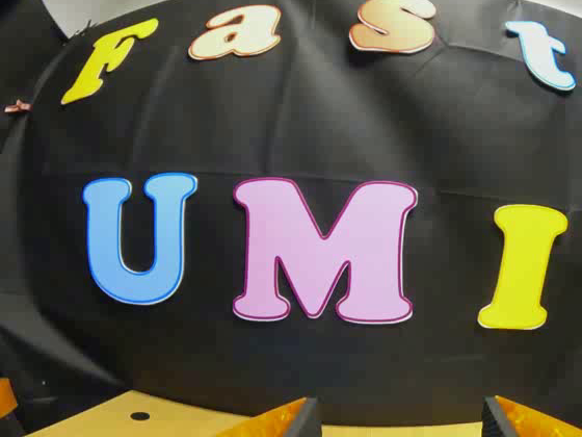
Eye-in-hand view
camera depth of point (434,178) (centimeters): 58.3
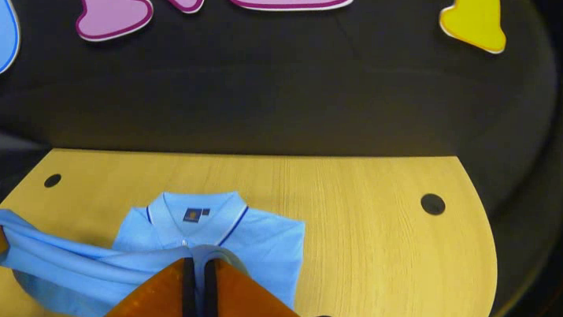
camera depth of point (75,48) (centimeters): 24.0
